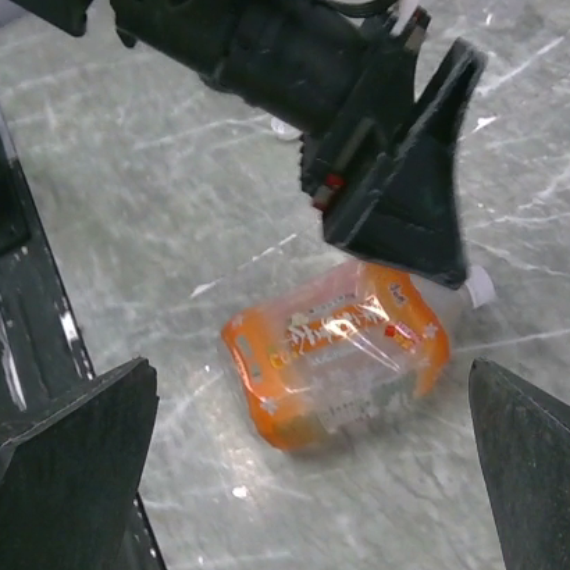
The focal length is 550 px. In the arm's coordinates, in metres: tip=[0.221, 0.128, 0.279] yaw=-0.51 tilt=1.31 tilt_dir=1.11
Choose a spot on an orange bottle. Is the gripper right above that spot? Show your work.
Orange bottle: pixel (335, 355)
Where the gripper would land: (397, 487)
Error right in the image ≈ -0.031 m
Error up in the image ≈ 0.079 m
Image right, in the arm's axes = (cos(yaw), sin(yaw)) = (cos(-0.51), sin(-0.51)) = (0.873, -0.488)
Image up, in the arm's axes = (-sin(yaw), cos(yaw)) = (0.488, 0.873)
Move = error right × image right + error up × image up = -0.031 × (0.873, -0.488) + 0.079 × (0.488, 0.873) = (0.011, 0.084) m
Goal = tip + move = (0.221, 0.128) + (0.011, 0.084) = (0.232, 0.212) m
Length of the move = √(0.011² + 0.084²) = 0.085 m
Lined up (within 0.02 m)? 0.085 ≥ 0.02, so no
